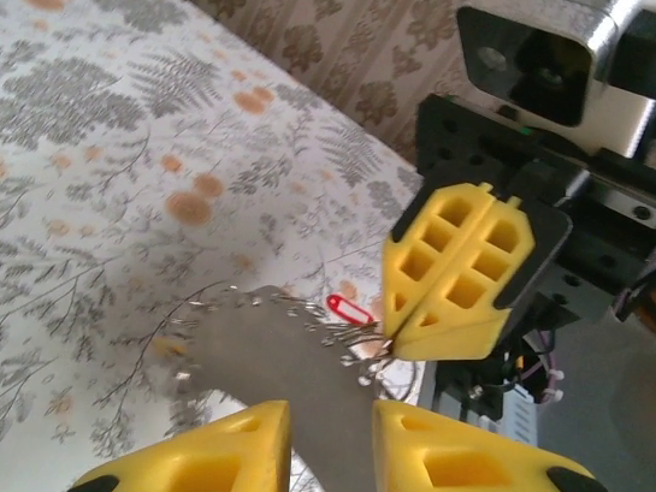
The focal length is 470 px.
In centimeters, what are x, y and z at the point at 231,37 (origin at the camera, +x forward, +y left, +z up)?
(66.2, 13.6, 29.5)

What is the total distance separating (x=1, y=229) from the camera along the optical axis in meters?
0.307

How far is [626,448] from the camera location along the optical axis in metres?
0.505

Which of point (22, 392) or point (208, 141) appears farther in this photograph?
point (208, 141)

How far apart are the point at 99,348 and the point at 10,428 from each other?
2.51 inches

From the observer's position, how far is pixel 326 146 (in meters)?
0.600

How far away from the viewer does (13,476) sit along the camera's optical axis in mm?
229

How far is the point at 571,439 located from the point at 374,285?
0.825ft

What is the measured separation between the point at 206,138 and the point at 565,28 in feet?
1.361

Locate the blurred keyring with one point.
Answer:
(350,310)

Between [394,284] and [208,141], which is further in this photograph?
[208,141]

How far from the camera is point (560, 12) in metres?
0.118

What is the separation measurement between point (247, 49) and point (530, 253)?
609 millimetres

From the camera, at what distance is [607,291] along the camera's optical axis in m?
0.183

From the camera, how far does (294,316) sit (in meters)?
0.170

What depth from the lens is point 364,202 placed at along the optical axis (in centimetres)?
55.9

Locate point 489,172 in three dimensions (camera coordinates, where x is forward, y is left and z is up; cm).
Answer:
(17.2, -5.9, 2.7)

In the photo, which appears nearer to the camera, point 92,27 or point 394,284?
point 394,284
